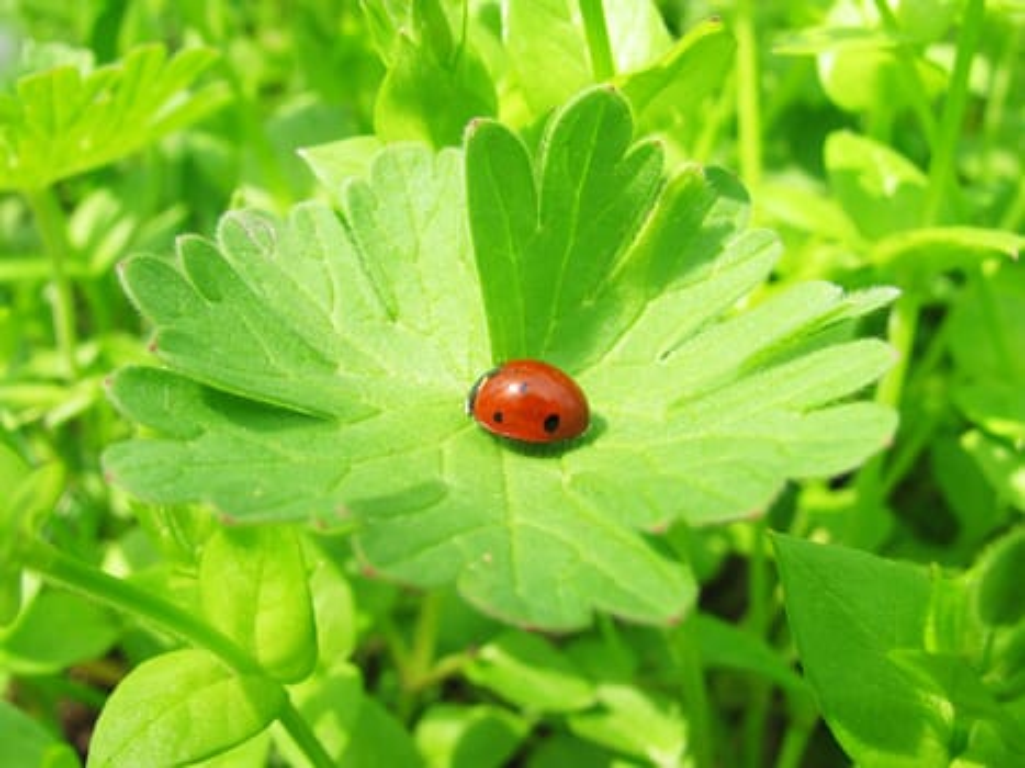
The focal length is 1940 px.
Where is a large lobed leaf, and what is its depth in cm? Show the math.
Pixel: (409, 347)
Edge pixels: (119, 374), (883, 367)
Span in pixels = sqrt((883 - 119)**2 + (374 - 367)**2) = 764 px
Actual span ~ 4.3 cm
Distance = focal length * actual span / span in pixels = 1940 * 4.3 / 764 = 10.9 cm
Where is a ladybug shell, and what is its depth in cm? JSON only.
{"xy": [530, 402], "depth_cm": 10.7}
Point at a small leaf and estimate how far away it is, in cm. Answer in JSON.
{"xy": [260, 597], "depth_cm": 11.3}
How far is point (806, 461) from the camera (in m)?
0.101
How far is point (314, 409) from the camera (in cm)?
10.8
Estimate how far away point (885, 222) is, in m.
0.141
